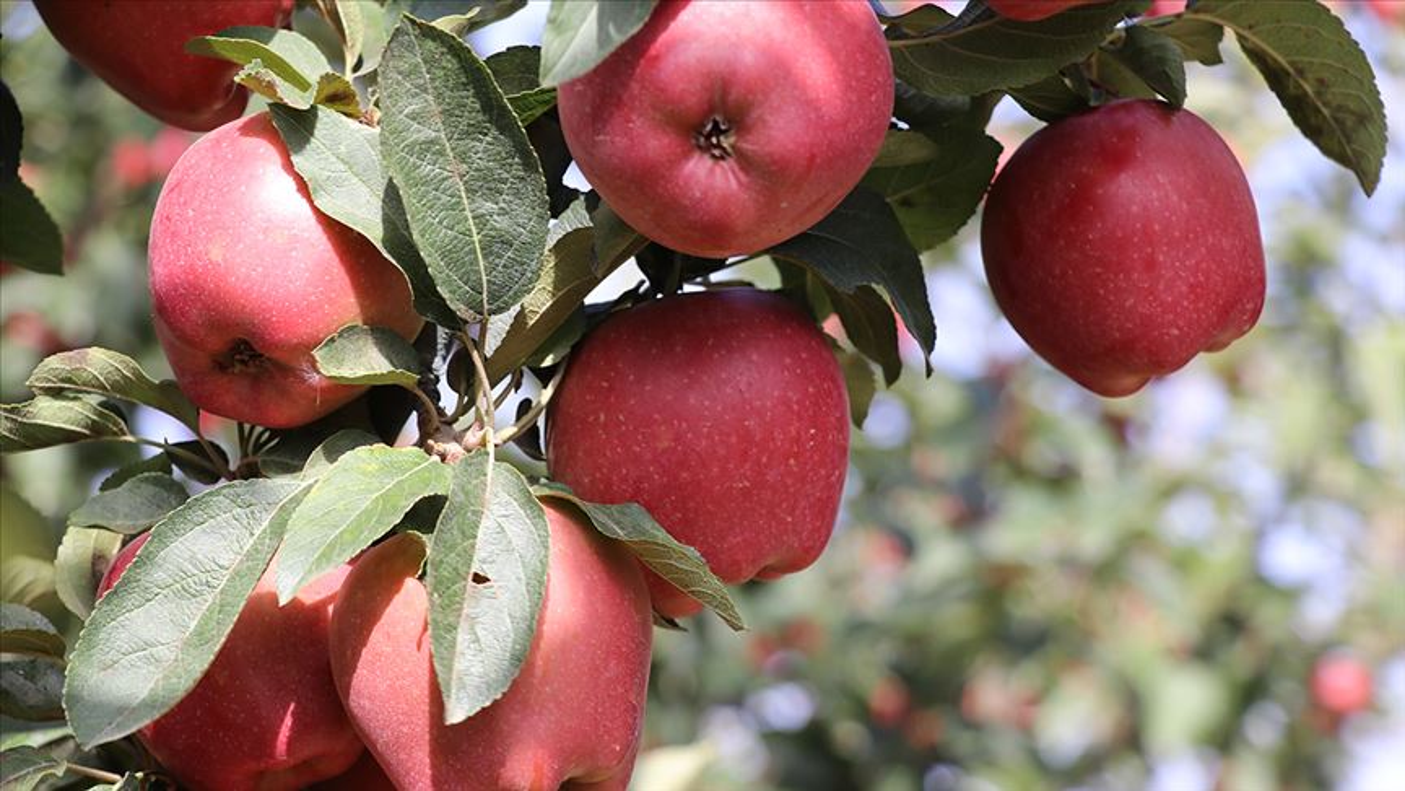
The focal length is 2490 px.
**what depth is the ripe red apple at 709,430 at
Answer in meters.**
Looks like 0.644 m.

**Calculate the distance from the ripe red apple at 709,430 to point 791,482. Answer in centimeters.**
Estimated: 2.8 cm.

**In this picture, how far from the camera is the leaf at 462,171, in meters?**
I'd estimate 0.611 m.

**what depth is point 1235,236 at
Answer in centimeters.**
The depth is 70.2 cm.

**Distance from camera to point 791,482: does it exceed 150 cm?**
no

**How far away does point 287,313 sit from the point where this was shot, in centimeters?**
Estimated at 62.6 cm.

